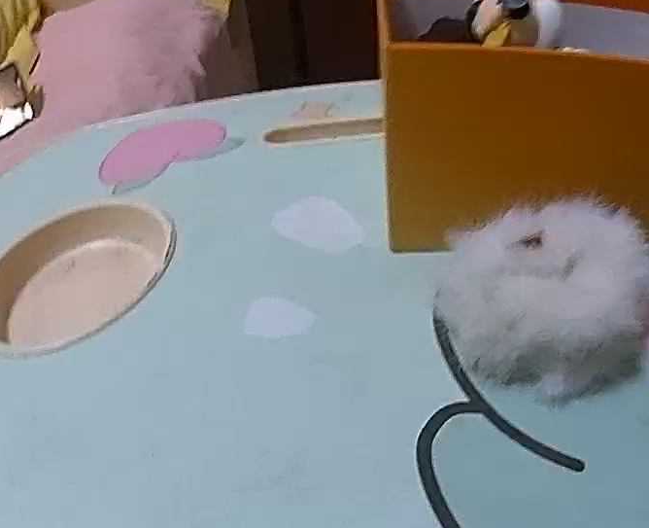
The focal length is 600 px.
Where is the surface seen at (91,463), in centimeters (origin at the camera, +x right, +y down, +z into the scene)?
(-6.0, 4.7, 13.7)

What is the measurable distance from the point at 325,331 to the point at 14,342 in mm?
112

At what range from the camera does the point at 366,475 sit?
4.97 inches

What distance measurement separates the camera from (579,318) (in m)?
0.12

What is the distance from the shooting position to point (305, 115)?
0.27 metres

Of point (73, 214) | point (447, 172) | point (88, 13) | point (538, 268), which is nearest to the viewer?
point (538, 268)

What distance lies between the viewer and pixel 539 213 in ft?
0.49

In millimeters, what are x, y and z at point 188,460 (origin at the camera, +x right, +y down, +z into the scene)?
(-33, 45, 135)

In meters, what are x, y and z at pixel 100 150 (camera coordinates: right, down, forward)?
(-0.106, -0.057, 0.268)

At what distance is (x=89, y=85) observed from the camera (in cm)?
57.3

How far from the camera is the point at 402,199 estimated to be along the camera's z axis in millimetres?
170

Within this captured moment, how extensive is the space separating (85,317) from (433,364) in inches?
4.45

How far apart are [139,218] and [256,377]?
0.10 meters

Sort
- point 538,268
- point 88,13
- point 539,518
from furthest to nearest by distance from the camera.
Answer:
point 88,13 → point 538,268 → point 539,518

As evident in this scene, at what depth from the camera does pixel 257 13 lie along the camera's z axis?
2.581ft

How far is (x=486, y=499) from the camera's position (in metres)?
0.12

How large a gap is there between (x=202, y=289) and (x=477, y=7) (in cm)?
14.9

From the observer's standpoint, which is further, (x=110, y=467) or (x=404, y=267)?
(x=404, y=267)

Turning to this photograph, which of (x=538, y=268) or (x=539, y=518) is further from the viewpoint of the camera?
(x=538, y=268)

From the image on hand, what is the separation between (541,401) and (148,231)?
148mm

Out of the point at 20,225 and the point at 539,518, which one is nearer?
the point at 539,518

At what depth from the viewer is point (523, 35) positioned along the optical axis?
0.20 meters

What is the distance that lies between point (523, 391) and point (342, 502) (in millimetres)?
53
